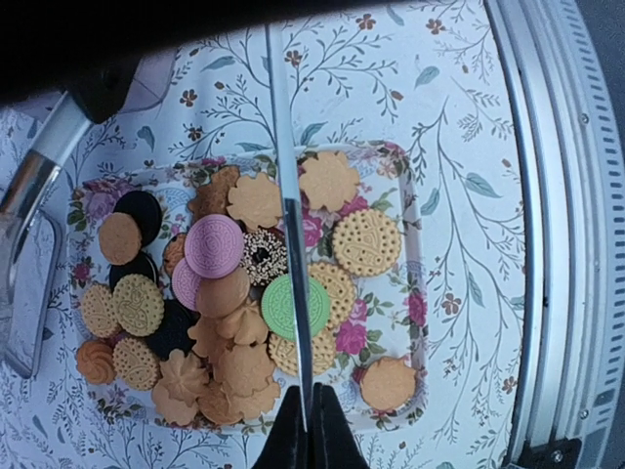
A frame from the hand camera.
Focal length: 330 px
Q: How wide do my fingers need to spread to hold the golden cookie at (365, 238)? [cm]
A: approximately 4.7 centimetres
Q: What's the camera's distance to the floral tray at (385, 324)? [cm]
A: approximately 23.0 centimetres
